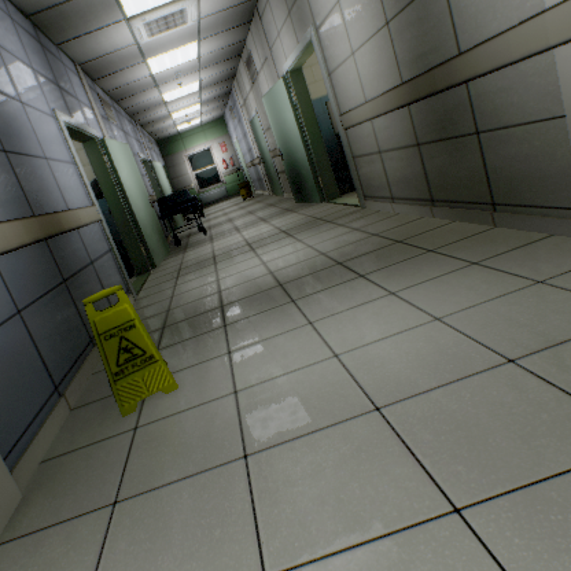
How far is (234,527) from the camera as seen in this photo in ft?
4.20

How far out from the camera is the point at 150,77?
8450mm

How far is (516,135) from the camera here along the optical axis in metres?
2.73

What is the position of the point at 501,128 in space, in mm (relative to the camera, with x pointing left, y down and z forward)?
(-1275, -948, 2821)

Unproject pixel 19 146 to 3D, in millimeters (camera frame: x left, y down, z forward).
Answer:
(2005, -1053, 3058)

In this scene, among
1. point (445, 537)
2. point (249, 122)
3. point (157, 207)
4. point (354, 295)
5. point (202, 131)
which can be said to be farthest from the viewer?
point (202, 131)

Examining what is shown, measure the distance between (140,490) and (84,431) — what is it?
755 mm

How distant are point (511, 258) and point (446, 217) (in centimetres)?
128

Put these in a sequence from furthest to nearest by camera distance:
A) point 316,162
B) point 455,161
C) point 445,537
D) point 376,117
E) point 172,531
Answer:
point 316,162 → point 376,117 → point 455,161 → point 172,531 → point 445,537

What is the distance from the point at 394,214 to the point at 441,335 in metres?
2.87

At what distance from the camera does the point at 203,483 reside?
1.50m

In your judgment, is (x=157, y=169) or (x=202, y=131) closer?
(x=157, y=169)

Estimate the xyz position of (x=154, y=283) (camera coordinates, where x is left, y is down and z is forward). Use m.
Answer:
(1.70, -0.03, 5.48)

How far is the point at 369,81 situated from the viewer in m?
4.22

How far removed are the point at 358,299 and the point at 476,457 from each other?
4.80 feet

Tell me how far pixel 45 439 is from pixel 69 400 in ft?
1.32

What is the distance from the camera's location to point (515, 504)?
3.71ft

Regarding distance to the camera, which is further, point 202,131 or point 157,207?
point 202,131

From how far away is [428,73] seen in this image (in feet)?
10.6

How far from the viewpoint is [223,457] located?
5.28 ft

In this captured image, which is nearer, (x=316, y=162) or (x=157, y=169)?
(x=316, y=162)

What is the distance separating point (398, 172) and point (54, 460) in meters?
3.76

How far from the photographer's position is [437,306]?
2290mm
